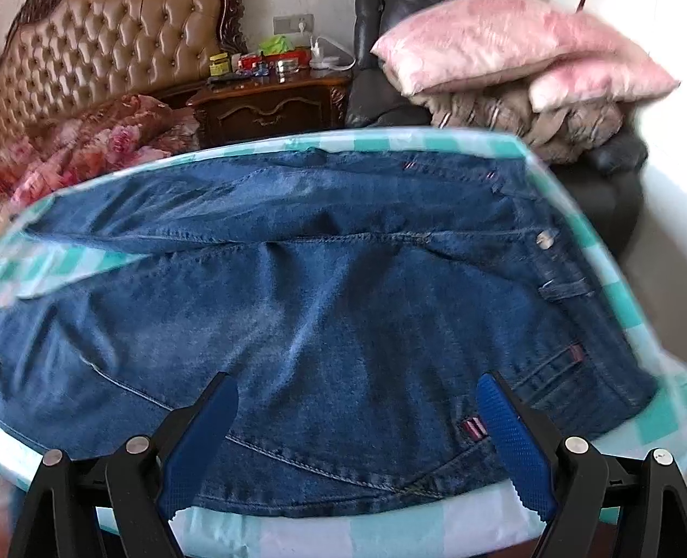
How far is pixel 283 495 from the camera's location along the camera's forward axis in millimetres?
162

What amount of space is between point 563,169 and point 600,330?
2.181 feet

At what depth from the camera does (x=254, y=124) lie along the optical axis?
3.289 ft

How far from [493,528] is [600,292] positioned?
21.9cm

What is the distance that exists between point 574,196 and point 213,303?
2.616 ft

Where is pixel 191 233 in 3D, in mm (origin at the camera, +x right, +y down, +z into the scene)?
(-152, -46, 308)

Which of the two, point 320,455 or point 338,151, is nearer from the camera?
point 320,455

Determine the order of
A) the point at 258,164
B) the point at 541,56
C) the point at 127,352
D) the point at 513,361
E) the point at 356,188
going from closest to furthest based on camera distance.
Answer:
the point at 513,361 < the point at 127,352 < the point at 356,188 < the point at 258,164 < the point at 541,56

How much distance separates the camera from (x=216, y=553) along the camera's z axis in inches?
5.61

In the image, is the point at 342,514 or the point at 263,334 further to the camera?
the point at 263,334

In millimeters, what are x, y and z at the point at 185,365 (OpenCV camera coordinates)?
(-122, 65, 232)

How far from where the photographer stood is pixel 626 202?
642 millimetres

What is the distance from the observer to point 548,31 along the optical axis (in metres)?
0.465

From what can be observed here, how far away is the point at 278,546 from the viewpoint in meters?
0.146

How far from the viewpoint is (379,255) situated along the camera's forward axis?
0.281 meters

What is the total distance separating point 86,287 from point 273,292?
0.244 metres

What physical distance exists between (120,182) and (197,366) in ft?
1.483

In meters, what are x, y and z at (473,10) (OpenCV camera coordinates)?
(0.296, -0.640, 0.558)

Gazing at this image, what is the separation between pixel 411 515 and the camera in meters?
0.152

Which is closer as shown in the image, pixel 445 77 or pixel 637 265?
pixel 445 77

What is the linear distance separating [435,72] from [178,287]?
0.612 metres

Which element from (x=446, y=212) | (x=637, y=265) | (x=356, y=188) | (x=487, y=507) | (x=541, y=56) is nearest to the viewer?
(x=487, y=507)

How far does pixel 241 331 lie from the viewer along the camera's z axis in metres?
0.250
